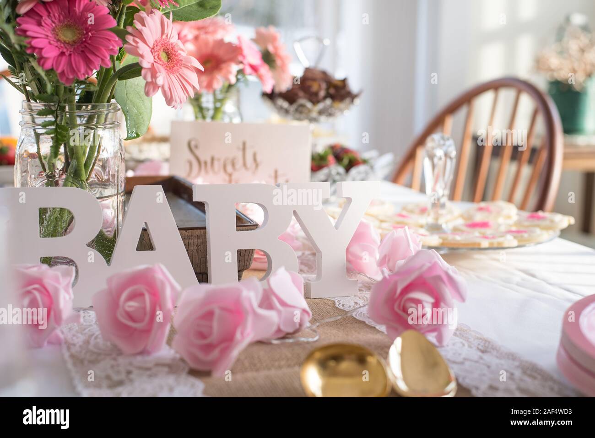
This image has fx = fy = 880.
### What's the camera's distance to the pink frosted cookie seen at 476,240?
96.1 cm

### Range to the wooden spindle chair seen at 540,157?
171.7 cm

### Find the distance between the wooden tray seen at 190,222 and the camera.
91.9 cm

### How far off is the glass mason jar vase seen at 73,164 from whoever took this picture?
80.9 cm

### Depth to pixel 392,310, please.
72.7 cm

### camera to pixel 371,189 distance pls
85.8 cm

